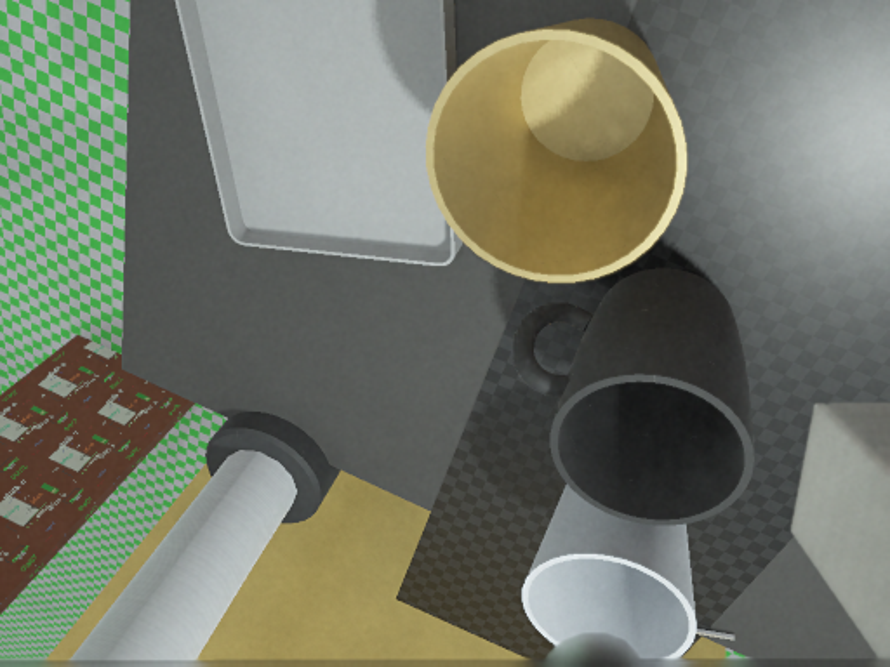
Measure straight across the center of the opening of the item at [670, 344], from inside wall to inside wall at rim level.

7.4 centimetres

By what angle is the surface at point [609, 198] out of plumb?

9 degrees

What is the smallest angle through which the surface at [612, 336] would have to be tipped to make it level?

88 degrees

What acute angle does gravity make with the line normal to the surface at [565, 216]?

81 degrees

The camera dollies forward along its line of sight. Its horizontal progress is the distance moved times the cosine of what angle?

52 degrees

